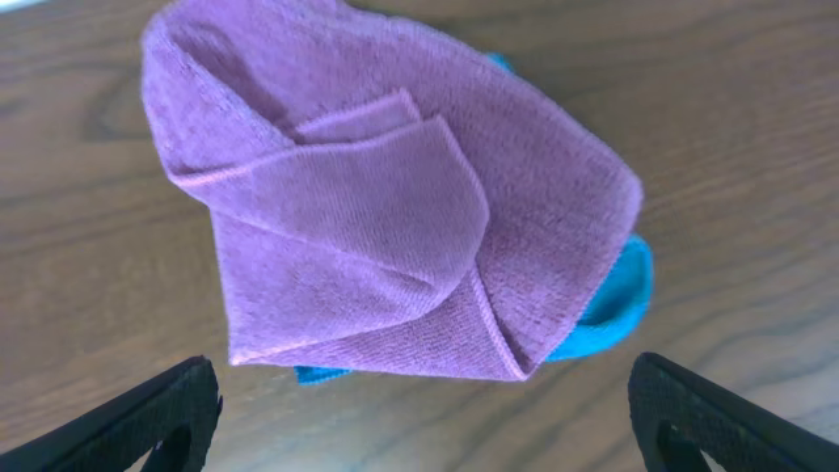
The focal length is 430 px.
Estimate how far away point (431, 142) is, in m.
0.196
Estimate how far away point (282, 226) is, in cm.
18.7
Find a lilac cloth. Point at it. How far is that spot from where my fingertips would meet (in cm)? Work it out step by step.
Where the fingertips would meet: at (414, 390), depth ≈ 9.5 cm
Lilac cloth: at (424, 205), depth ≈ 18.7 cm
Forward = object depth - fingertip depth = 18.7 - 9.5 = 9.2 cm
Right of the fingertips ≈ 0.4 cm
Down from the fingertips ≈ -4.8 cm
Total distance = sqrt(forward^2 + right^2 + down^2) = sqrt(9.2^2 + 0.4^2 + (-4.8)^2) = 10.4 cm
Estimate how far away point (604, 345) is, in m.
0.185
